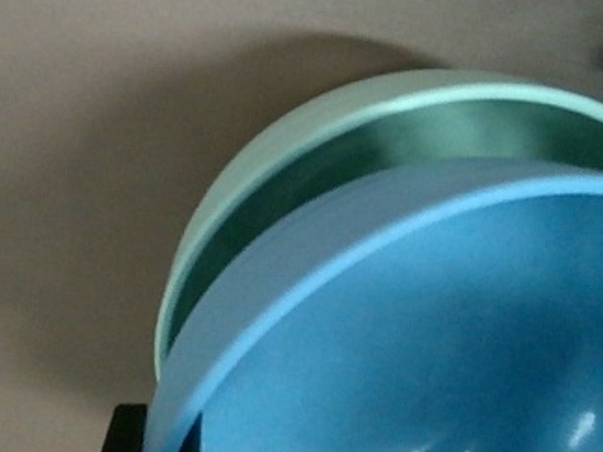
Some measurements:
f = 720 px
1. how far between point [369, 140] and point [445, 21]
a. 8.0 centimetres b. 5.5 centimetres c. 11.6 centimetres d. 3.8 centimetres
d.
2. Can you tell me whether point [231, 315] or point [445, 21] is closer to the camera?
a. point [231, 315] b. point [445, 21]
a.
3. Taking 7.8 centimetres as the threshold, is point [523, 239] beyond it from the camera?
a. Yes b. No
a.
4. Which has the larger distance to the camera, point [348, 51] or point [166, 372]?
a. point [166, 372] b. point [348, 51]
b.
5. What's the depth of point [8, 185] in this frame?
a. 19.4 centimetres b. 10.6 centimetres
a.
